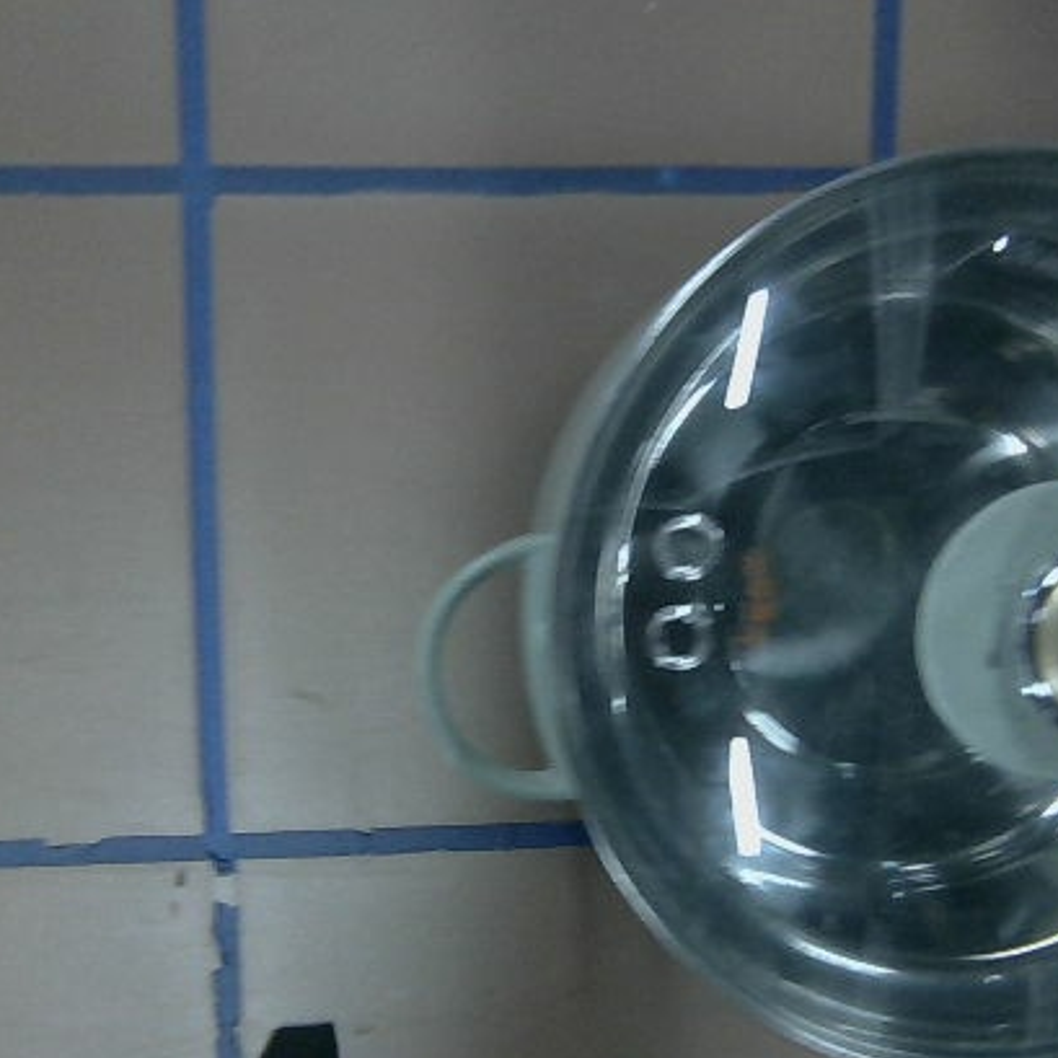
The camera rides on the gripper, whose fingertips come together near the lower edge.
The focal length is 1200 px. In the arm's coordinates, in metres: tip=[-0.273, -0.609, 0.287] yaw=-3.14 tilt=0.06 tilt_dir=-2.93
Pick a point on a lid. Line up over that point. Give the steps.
Lid: at (992, 627)
Going straight down, the gripper lands at: (615, 781)
Gap right in the image ≈ 0.082 m
Gap up in the image ≈ 0.044 m
Image right, in the arm's axes = (cos(yaw), sin(yaw)) = (cos(-3.14), sin(-3.14)) = (-1.000, -0.002)
Image up, in the arm's axes = (-sin(yaw), cos(yaw)) = (0.002, -1.000)
Move = gap right × image right + gap up × image up = 0.082 × (-1.000, -0.002) + 0.044 × (0.002, -1.000) = (-0.082, -0.044) m
New position = tip + move = (-0.273, -0.609) + (-0.082, -0.044) = (-0.355, -0.653) m
Length of the move = √((-0.082)² + (-0.044)²) = 0.093 m
Lined up before moving (within 0.02 m)? 0.093 ≥ 0.02, so no
